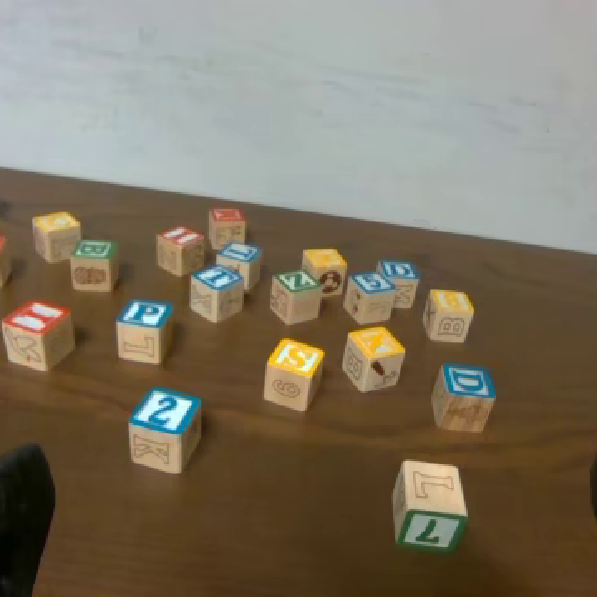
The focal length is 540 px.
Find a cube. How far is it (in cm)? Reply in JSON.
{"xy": [428, 490], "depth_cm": 26.7}
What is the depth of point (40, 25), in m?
0.535
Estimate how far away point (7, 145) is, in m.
0.599
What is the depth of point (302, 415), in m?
0.343
